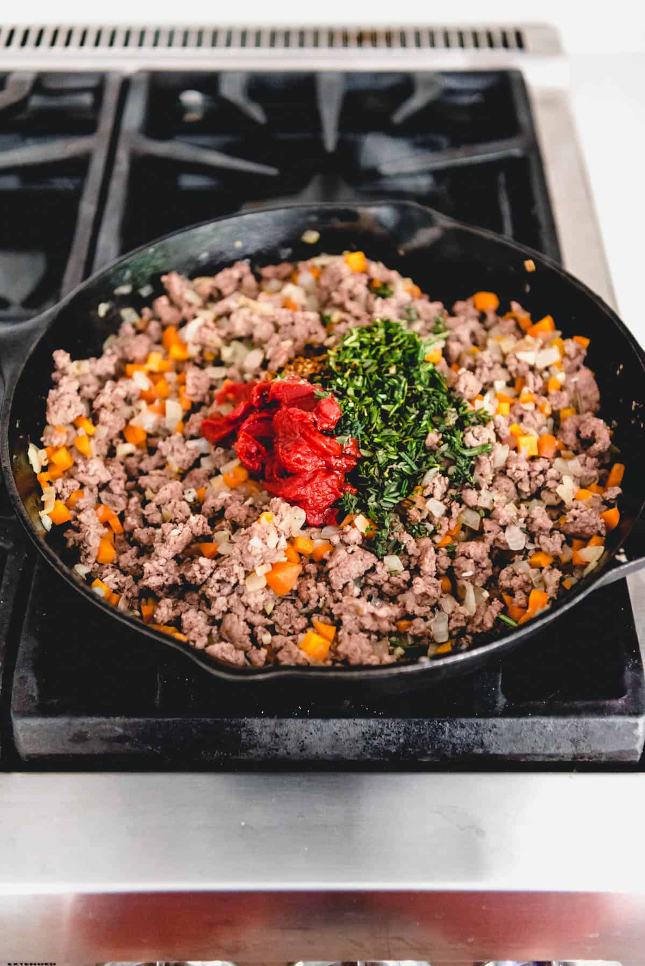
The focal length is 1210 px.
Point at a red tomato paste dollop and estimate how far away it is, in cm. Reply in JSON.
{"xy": [288, 442], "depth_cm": 55.0}
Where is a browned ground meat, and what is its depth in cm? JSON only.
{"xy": [260, 526], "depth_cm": 54.1}
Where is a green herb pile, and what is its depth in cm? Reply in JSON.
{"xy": [396, 421], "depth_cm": 57.7}
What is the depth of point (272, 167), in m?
0.72
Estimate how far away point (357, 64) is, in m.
0.76
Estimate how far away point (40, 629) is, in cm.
54.7
